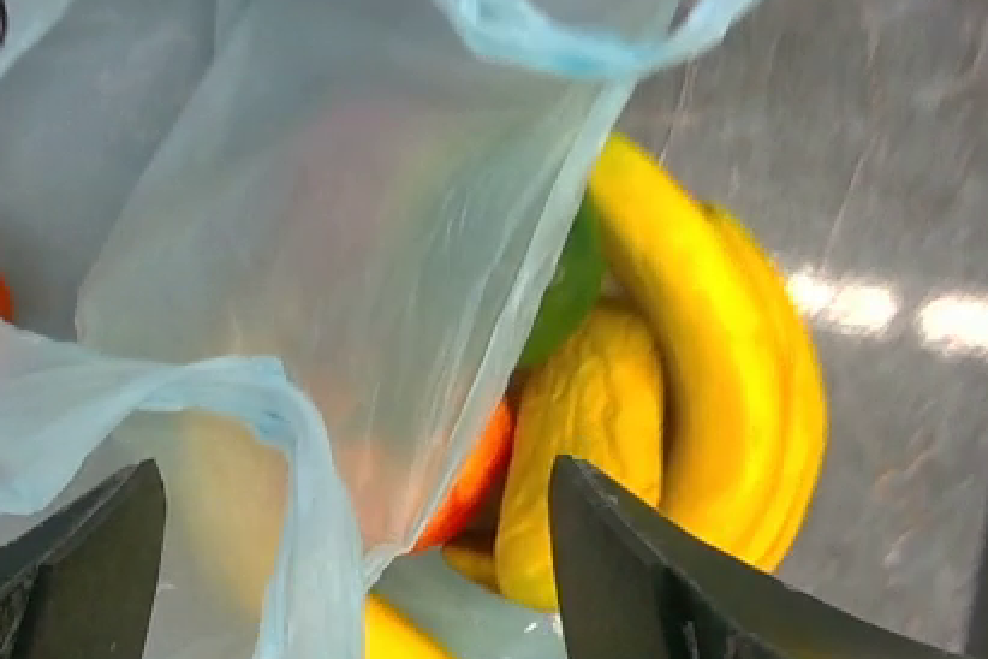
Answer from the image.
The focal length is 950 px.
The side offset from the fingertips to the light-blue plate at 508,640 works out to 5.7 centimeters to the right.
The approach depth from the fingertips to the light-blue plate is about 6.8 centimeters.
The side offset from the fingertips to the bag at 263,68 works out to 4.0 centimeters to the left.
